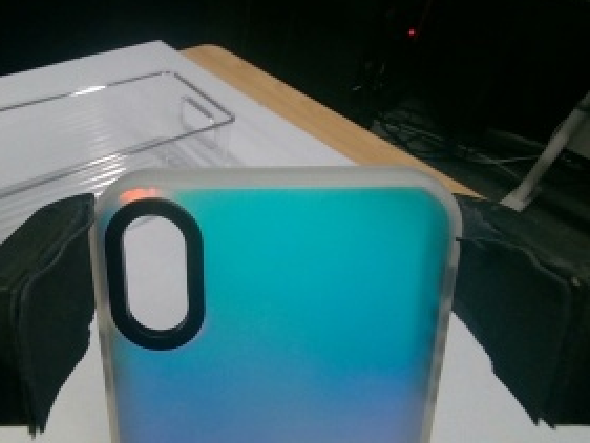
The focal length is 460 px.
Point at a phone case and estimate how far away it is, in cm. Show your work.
Location: (305, 271)
Opposite edges: (97, 304), (450, 304)
Apparent size = 450 - 97 = 353 px
True size ~ 6.5 cm
Distance = focal length * true size / apparent size = 460 * 6.5 / 353 = 8.5 cm
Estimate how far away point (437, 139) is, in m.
1.75
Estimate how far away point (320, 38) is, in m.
1.53
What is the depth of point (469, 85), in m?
1.57
